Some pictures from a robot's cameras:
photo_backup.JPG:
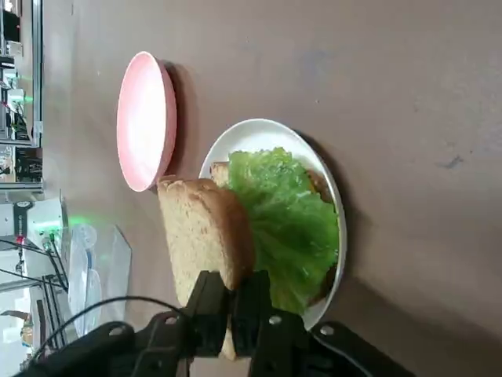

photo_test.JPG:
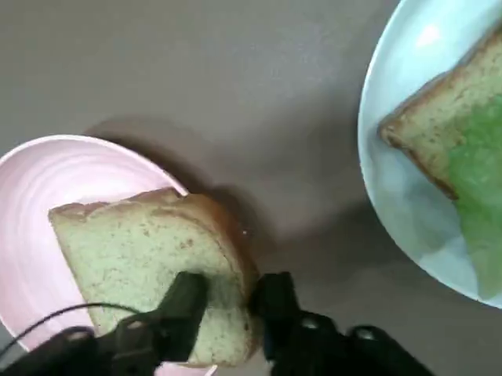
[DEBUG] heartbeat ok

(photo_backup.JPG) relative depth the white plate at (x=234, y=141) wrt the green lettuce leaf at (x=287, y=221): 8 cm
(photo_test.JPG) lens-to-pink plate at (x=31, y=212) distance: 22 cm
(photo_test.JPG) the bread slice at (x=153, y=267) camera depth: 17 cm
